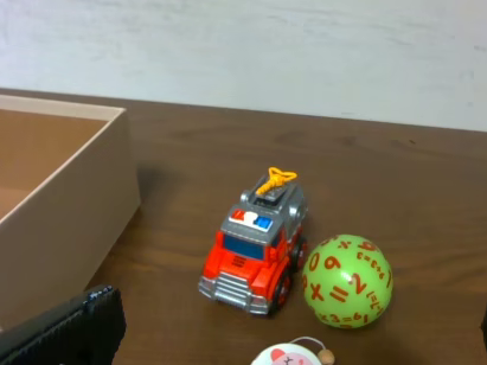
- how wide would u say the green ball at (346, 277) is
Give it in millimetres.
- 61 millimetres.
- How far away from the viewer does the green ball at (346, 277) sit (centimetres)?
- 25.0 centimetres.
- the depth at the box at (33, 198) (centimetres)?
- 22.1 centimetres.
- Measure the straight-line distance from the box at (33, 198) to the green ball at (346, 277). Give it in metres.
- 0.194 metres.
